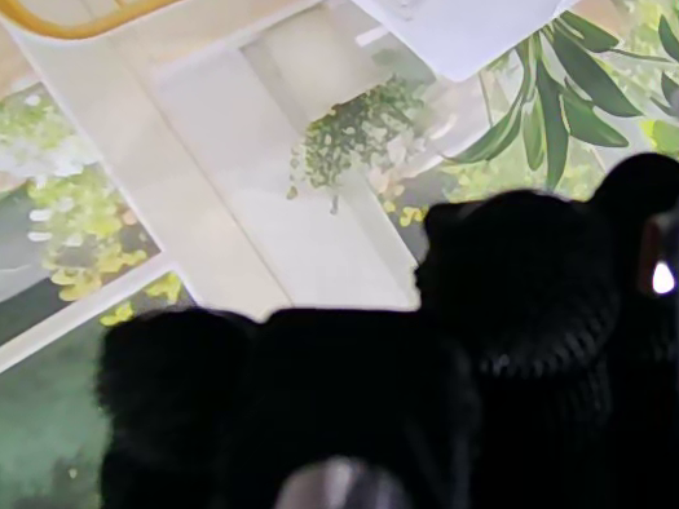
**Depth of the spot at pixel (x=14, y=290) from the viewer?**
Approximately 43.7 centimeters.

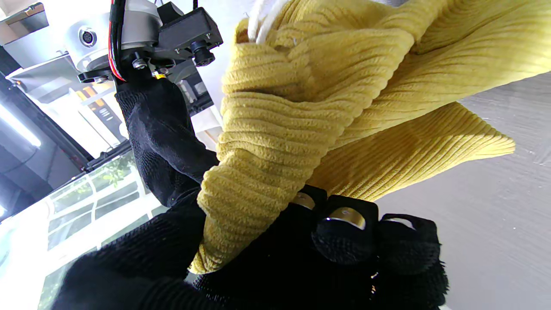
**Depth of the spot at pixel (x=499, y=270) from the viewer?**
Approximately 27.8 centimeters.

